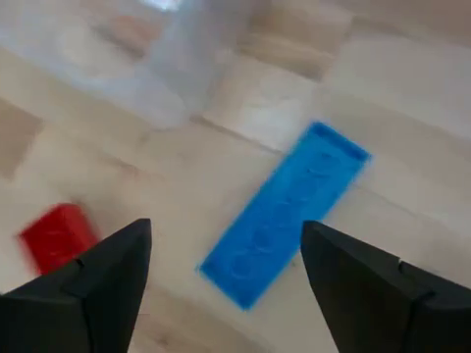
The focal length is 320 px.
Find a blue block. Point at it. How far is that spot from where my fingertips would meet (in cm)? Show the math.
Where the fingertips would meet: pixel (228, 232), depth ~ 10.9 cm
Blue block: pixel (254, 250), depth ~ 15.8 cm
Ahead = object depth - fingertip depth = 15.8 - 10.9 = 4.9 cm
Right of the fingertips ~ 1.8 cm
Down from the fingertips ~ 1.7 cm
Total distance = sqrt(ahead**2 + right**2 + down**2) = sqrt(4.9**2 + 1.8**2 + 1.7**2) = 5.5 cm
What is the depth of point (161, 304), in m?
0.175
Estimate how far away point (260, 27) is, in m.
0.184
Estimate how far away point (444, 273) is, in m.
0.148
